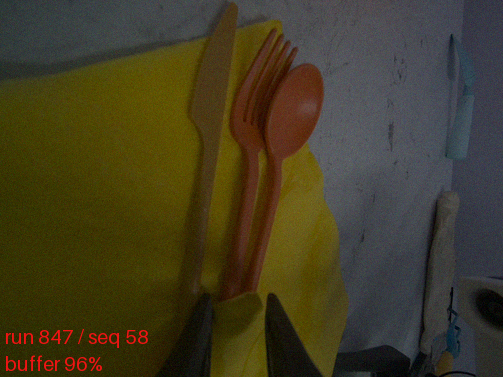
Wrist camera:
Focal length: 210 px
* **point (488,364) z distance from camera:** 14.7 centimetres.
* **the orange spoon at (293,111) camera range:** 10.5 centimetres.
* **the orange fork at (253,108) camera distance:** 9.7 centimetres.
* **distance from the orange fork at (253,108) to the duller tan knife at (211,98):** 2.1 centimetres.
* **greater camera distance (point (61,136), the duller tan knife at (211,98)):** The duller tan knife at (211,98).
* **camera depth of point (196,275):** 8.7 centimetres.
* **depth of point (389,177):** 23.6 centimetres.
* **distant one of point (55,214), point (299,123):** Point (299,123).
